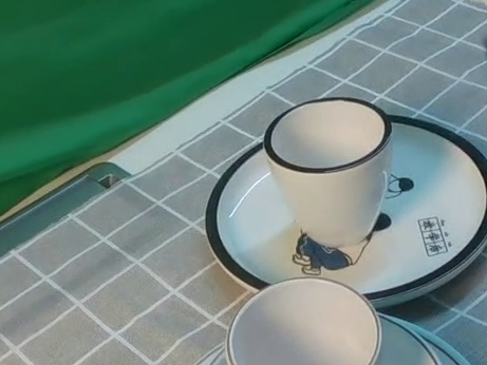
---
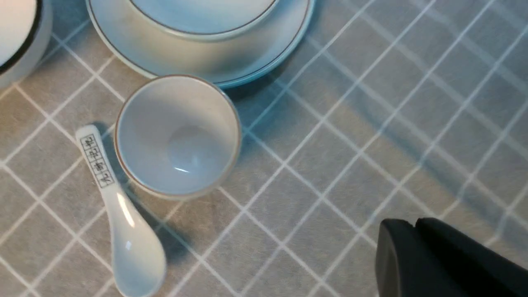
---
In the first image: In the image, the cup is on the right.
